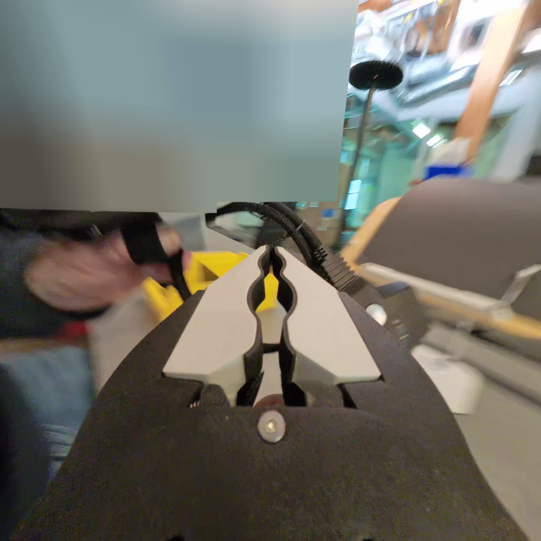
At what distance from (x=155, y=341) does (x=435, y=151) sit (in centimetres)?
197.5

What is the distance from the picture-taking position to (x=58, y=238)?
0.537 feet

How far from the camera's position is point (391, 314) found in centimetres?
14.7

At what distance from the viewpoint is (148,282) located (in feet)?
1.72

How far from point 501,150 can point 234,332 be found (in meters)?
4.42

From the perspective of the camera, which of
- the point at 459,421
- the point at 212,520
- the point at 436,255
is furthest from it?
the point at 436,255

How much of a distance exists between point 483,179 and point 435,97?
405.1cm

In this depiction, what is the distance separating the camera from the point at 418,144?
3807 mm

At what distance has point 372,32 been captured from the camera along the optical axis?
2510 millimetres

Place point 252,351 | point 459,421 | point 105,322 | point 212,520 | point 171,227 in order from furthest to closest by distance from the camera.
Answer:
point 105,322 > point 459,421 > point 171,227 > point 252,351 > point 212,520

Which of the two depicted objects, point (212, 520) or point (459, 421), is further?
point (459, 421)

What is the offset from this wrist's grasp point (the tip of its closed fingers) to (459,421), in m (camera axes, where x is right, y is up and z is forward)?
(0.282, -0.242, 0.187)

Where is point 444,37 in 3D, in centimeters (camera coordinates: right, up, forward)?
(217.6, 290.4, 283.4)

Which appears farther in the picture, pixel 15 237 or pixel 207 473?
pixel 15 237

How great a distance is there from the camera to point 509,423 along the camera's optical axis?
0.35m

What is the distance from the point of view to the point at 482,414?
0.36m

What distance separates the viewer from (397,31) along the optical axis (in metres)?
2.80

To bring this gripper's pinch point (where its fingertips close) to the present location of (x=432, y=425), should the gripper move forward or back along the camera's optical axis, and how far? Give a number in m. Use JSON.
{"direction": "back", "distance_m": 0.099}

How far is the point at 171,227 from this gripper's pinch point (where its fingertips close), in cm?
7.0

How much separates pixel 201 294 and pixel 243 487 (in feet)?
0.21

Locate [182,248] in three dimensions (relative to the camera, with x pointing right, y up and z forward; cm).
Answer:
(-6.8, 1.7, 17.5)

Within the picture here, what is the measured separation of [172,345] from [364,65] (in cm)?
220.2

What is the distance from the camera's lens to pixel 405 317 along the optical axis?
151 mm

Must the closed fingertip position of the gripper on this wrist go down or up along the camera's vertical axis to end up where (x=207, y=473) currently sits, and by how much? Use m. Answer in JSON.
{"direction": "down", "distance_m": 0.053}

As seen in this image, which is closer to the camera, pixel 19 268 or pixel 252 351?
pixel 252 351

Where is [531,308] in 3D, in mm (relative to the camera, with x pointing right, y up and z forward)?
(358, -52, 311)

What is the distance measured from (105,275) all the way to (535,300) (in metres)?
0.52
